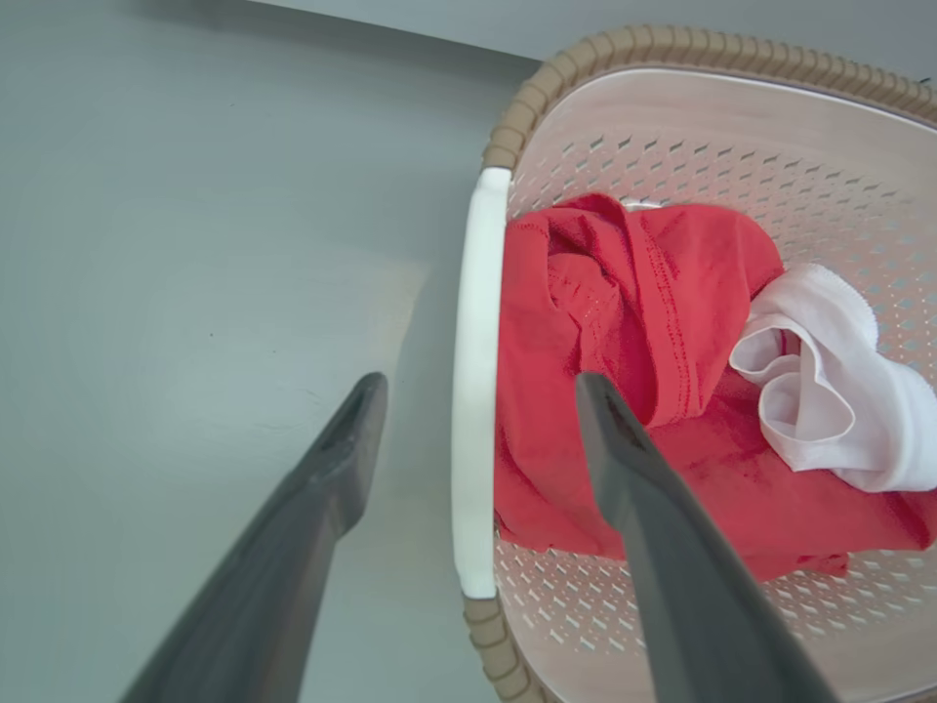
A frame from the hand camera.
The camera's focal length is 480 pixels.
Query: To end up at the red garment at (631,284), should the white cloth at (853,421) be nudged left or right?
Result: left
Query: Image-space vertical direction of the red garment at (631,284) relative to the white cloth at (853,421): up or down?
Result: up
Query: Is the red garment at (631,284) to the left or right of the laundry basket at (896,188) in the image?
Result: left
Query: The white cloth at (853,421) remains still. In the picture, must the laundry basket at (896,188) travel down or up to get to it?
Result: down
